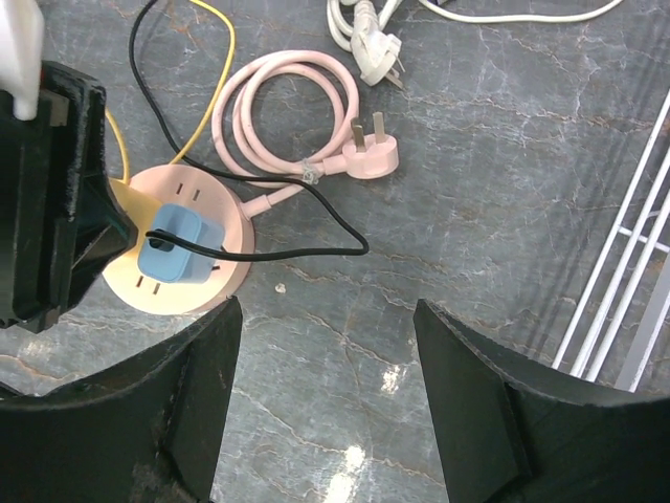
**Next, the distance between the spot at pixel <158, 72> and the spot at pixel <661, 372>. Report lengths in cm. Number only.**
41.0

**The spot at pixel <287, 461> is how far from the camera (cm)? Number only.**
27.5

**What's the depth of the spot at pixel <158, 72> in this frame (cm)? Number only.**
31.2

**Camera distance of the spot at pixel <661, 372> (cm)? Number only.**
26.1

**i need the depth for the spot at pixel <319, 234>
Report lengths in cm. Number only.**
29.0

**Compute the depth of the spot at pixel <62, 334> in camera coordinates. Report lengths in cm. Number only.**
29.6

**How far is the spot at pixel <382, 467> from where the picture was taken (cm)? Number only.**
27.1

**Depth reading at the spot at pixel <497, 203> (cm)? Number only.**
28.3

